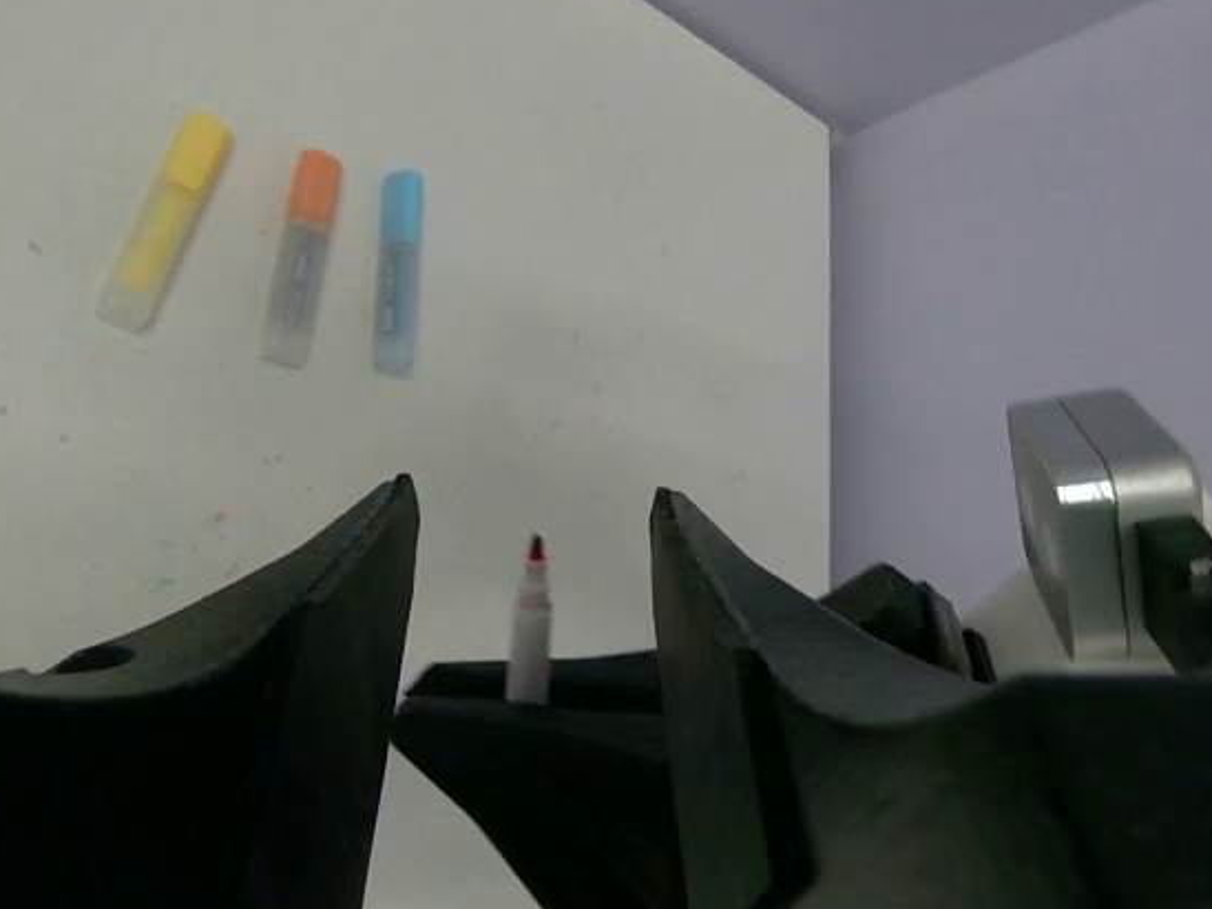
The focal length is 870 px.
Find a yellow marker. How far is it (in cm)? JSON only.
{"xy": [197, 155], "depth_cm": 43.0}
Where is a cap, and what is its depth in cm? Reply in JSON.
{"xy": [315, 189], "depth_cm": 46.6}
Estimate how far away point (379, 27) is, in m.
0.525
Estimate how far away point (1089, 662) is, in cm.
15.6
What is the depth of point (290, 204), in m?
0.461
